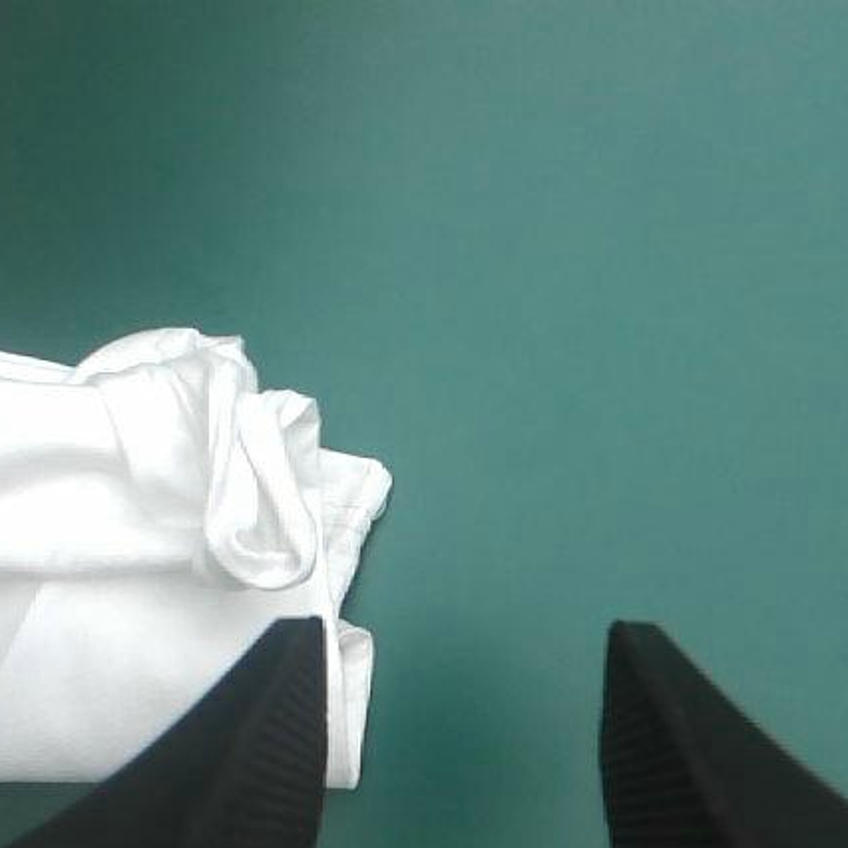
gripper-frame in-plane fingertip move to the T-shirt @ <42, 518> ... Left: 123 mm, down: 54 mm
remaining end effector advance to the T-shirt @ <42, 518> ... 160 mm
